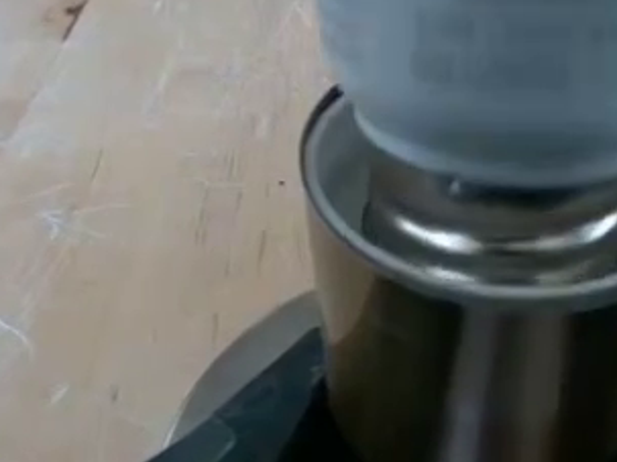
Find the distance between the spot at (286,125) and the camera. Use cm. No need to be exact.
21 cm
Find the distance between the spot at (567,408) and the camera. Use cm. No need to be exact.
6 cm
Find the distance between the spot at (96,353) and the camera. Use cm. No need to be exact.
15 cm
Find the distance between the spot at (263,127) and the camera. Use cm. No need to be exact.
21 cm
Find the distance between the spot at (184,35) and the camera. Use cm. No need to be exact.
27 cm
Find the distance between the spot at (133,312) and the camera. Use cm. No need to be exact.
16 cm
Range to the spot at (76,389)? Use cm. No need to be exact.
14 cm
